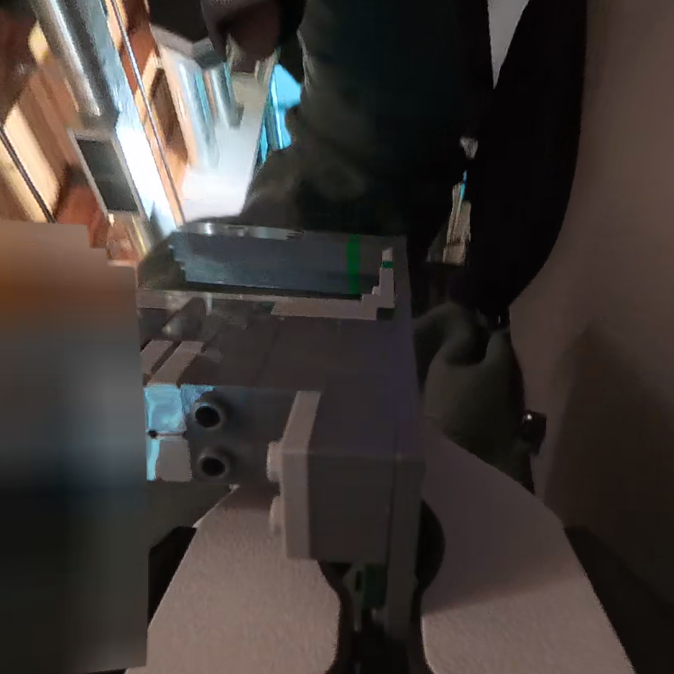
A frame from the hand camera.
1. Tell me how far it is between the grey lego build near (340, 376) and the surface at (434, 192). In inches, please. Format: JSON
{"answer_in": 14.1}
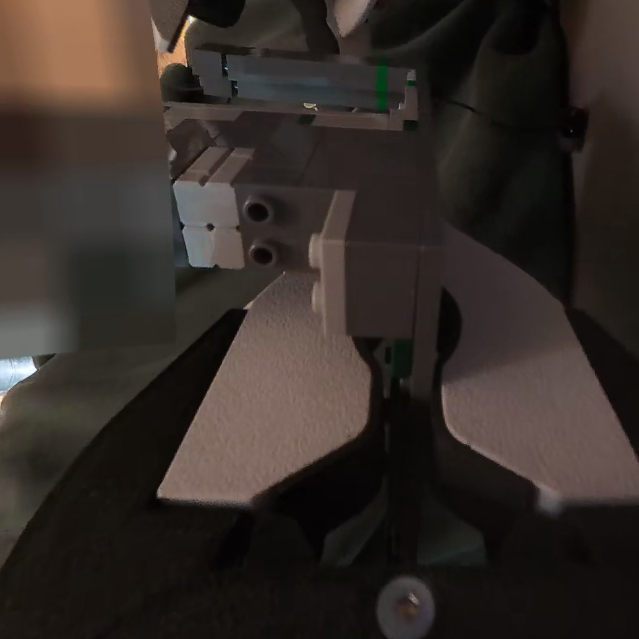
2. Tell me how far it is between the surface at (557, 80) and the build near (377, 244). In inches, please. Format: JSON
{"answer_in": 8.9}
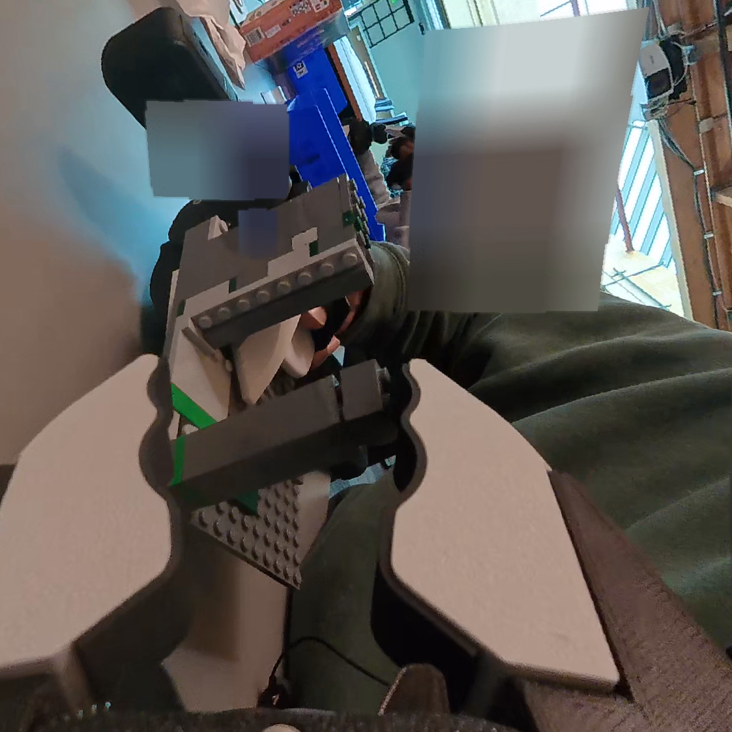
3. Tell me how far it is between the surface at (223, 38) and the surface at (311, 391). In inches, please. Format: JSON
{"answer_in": 35.8}
